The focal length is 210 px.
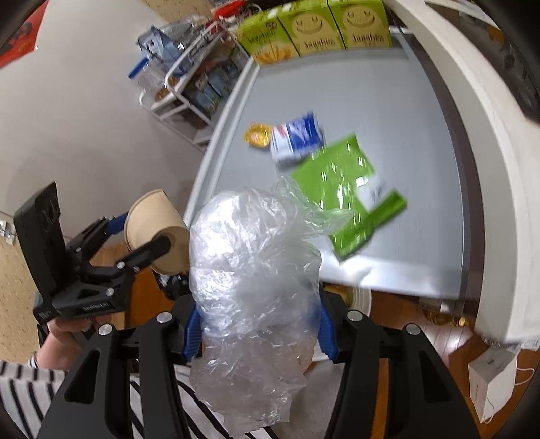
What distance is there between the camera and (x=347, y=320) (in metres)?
0.073

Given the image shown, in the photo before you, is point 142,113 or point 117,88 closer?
point 117,88

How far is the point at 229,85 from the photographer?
2.624 feet

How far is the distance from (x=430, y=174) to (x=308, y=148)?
145mm

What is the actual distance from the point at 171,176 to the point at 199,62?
1.531ft

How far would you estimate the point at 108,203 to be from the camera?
1.909 feet

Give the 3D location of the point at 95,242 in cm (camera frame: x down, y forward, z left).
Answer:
(1.7, 18.0, 18.5)

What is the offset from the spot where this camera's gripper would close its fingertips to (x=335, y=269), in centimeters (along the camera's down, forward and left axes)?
(0.3, 5.7, -7.1)

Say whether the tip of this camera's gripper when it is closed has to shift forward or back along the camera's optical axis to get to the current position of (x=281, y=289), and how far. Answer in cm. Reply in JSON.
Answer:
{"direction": "back", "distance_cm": 4.4}

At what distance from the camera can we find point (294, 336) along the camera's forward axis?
84mm

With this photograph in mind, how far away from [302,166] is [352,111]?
12.5 centimetres

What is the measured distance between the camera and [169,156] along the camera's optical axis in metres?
0.747

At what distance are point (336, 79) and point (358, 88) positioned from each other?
0.049m

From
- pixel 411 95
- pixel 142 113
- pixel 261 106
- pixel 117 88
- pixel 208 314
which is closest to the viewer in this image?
pixel 208 314

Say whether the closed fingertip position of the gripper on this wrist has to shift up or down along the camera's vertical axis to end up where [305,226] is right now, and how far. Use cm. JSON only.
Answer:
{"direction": "up", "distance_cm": 3.7}

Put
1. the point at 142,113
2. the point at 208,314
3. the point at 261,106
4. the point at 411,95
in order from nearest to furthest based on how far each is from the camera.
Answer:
1. the point at 208,314
2. the point at 411,95
3. the point at 261,106
4. the point at 142,113

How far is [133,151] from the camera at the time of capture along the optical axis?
2.023ft

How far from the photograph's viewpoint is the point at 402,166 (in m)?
0.183

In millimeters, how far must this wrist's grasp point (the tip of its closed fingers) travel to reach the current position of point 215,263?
52

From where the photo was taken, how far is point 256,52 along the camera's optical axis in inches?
13.33

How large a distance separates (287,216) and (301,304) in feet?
0.131

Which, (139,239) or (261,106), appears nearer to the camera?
(139,239)

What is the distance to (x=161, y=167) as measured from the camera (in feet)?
2.390

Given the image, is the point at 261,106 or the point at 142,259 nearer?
the point at 142,259

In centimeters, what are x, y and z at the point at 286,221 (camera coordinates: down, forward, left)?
(-0.3, 9.1, -1.2)

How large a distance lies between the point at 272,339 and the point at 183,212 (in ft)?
2.771

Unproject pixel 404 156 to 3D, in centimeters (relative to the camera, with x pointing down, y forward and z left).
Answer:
(-8.0, 18.3, -16.4)
